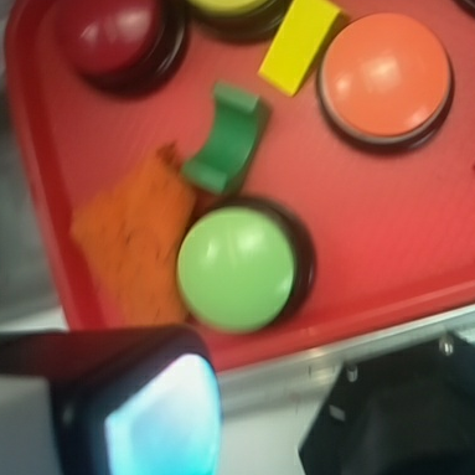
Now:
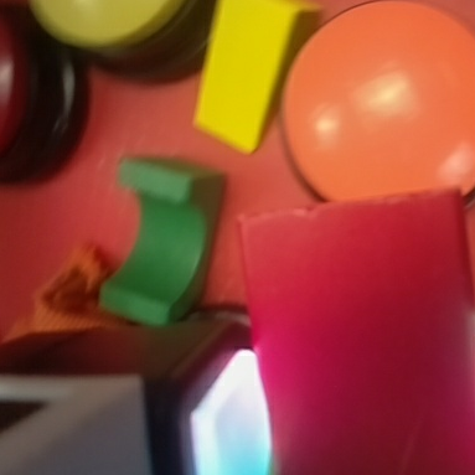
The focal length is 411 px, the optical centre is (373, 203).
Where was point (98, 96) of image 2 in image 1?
[193, 46]
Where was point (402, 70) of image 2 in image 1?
[393, 56]
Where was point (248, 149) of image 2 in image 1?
[290, 93]
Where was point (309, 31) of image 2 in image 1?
[342, 25]
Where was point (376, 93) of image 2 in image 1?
[376, 68]
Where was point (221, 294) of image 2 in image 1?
[254, 187]
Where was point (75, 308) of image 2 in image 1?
[170, 165]
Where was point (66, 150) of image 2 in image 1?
[163, 78]
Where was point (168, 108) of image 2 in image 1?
[240, 61]
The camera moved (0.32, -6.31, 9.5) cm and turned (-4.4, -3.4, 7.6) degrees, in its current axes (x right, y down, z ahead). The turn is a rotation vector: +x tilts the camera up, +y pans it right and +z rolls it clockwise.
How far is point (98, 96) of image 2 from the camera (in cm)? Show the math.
In image 1: (193, 46)
Lens distortion: too large to triangulate
Estimated depth ≈ 17.7 cm
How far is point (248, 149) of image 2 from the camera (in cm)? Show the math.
In image 1: (290, 93)
Lens distortion: small
With the camera's turn undone = (290, 93) rotated by (4.4, 3.4, -7.6) degrees = (297, 71)
Shift in y = 71 - 149 = -78 px
Pixels from centre = 71 - 203 = -132 px
Depth = (focal length · move down - pixels from centre · move ahead) / shift = (411 · (-6.31) - (-132) · 9.5) / (-78) = (-2593.41 - (-1254)) / (-78) = -1339.41 / (-78) = 17.2 cm
